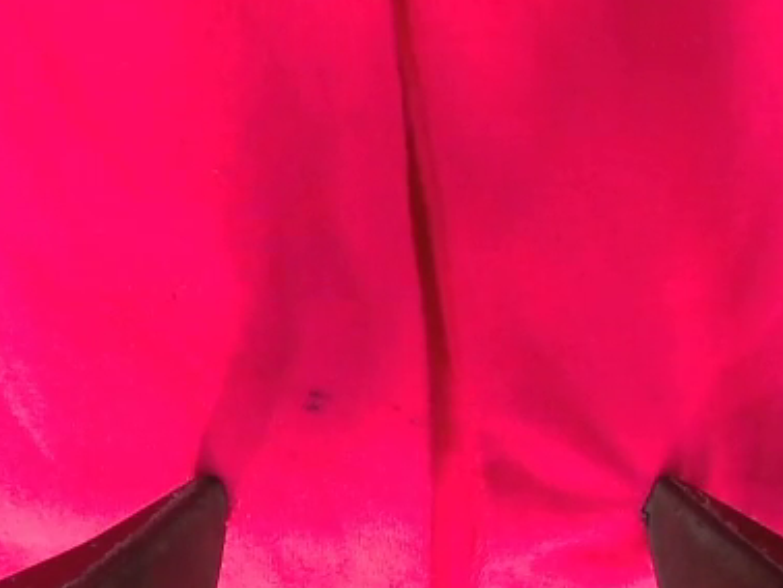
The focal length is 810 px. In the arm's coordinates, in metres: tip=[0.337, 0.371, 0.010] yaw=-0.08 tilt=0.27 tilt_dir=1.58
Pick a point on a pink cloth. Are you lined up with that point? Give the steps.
Pink cloth: pixel (755, 241)
Where the gripper would land: (433, 499)
Gap right in the picture: about 0.048 m
Gap up in the picture: about 0.053 m
Picture right, in the arm's axes = (cos(yaw), sin(yaw)) = (cos(-0.08), sin(-0.08)) = (0.997, -0.080)
Picture up, in the arm's axes = (-sin(yaw), cos(yaw)) = (0.080, 0.997)
Move = gap right * picture right + gap up * picture up = 0.048 * (0.997, -0.080) + 0.053 * (0.080, 0.997) = (0.052, 0.049) m
New position = tip + move = (0.337, 0.371) + (0.052, 0.049) = (0.389, 0.420) m
Length of the move = sqrt(0.052^2 + 0.049^2) = 0.071 m
Lined up (within 0.02 m)? 0.071 >= 0.02, so no
